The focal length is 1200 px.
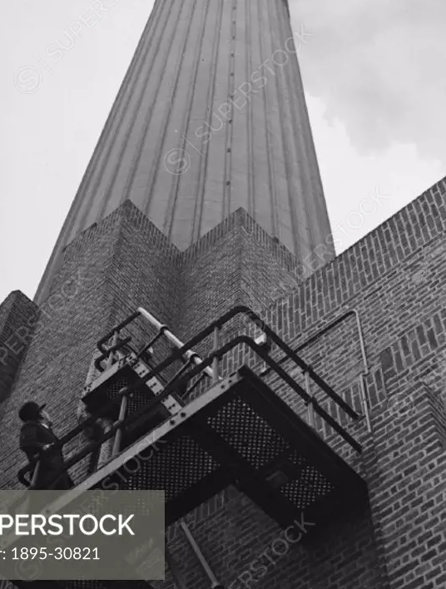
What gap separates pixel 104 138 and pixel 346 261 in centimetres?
1517

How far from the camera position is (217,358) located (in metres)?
9.59

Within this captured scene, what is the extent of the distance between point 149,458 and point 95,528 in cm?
79

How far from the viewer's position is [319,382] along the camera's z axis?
1066 cm

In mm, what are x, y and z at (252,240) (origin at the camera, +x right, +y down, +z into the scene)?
(428, -789, 17319)

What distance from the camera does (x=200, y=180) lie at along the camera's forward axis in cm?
2340

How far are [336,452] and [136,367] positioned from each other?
91.1 inches

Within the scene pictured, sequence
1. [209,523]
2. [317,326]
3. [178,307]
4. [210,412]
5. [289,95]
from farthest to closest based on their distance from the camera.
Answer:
[289,95] → [178,307] → [317,326] → [209,523] → [210,412]

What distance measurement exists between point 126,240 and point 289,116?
14.2 metres

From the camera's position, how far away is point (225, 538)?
10.8m

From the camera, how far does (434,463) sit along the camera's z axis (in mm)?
9386

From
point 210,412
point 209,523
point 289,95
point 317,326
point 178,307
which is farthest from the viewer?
point 289,95

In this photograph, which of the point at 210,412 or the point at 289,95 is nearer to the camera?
the point at 210,412

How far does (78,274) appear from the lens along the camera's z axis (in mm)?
16556

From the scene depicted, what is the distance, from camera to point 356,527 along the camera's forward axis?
9.69 meters

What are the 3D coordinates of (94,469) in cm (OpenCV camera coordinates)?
(-123, 167, 1148)

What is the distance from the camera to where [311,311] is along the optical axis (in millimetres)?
13522

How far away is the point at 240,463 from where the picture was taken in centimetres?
949

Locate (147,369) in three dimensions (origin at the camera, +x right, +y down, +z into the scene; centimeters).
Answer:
(-74, 74, 1173)

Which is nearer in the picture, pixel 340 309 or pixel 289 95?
pixel 340 309

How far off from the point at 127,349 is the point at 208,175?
37.1 feet

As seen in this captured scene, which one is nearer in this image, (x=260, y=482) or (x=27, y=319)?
(x=260, y=482)

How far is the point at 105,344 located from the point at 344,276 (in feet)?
9.40
